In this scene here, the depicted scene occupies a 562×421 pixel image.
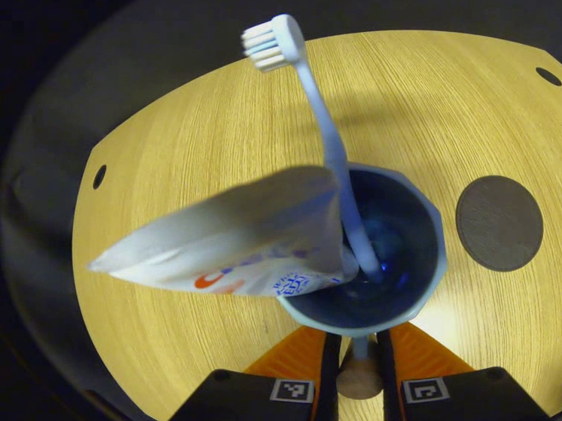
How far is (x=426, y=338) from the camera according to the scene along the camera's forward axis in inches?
3.28

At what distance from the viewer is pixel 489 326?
132 mm

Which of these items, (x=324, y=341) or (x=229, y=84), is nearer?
(x=324, y=341)

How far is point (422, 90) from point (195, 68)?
0.34m

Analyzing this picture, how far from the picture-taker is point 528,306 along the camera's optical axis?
0.381 feet

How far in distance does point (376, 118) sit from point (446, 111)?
0.09 metres

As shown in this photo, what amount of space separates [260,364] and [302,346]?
24mm

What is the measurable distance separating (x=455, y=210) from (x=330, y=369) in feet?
0.63

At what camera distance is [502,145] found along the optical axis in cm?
16.9

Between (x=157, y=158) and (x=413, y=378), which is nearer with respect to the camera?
(x=413, y=378)

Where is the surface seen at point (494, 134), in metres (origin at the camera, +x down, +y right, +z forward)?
(-0.108, 0.230, 0.175)

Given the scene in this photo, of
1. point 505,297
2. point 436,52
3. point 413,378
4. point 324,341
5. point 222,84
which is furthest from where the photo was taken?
point 222,84

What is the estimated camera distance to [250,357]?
20.8 cm

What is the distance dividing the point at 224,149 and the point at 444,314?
0.32 meters

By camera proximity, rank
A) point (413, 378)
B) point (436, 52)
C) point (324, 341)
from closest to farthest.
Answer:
point (413, 378), point (324, 341), point (436, 52)

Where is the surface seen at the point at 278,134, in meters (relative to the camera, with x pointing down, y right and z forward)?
(-0.100, -0.007, 0.267)

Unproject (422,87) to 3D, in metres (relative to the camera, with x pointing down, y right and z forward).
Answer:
(-0.182, 0.159, 0.221)

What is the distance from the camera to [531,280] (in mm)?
123

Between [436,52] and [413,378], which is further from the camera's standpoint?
[436,52]

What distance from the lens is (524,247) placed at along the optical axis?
13.8cm

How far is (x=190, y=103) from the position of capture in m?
0.35

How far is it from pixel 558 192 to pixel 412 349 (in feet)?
0.89

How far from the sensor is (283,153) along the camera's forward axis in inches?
10.09
